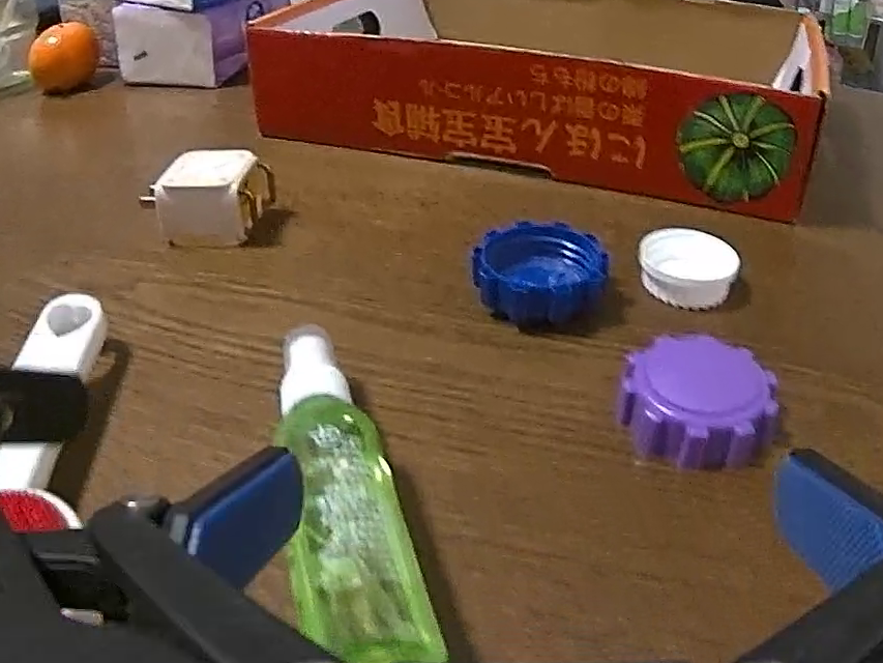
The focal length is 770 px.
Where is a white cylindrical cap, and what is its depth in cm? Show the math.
Location: (686, 267)
Edge pixels: (639, 252), (733, 284)
Span in pixels = √((733 − 639)² + (284 − 252)²) = 99 px
True span ≈ 4.2 cm
Depth = focal length × true span ÷ span in pixels = 770 × 4.2 ÷ 99 = 32.7 cm
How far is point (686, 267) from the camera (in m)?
0.32
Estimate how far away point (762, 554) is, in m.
0.21
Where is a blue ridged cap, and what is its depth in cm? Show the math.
Location: (531, 271)
Edge pixels: (472, 274), (608, 274)
Span in pixels = 608 − 472 = 136 px
True span ≈ 5.2 cm
Depth = focal length × true span ÷ span in pixels = 770 × 5.2 ÷ 136 = 29.4 cm
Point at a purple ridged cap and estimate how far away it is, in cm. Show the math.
Location: (698, 403)
Edge pixels: (619, 401), (776, 401)
Span in pixels = 776 − 619 = 157 px
True span ≈ 5.2 cm
Depth = focal length × true span ÷ span in pixels = 770 × 5.2 ÷ 157 = 25.5 cm
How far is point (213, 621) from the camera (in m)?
0.06
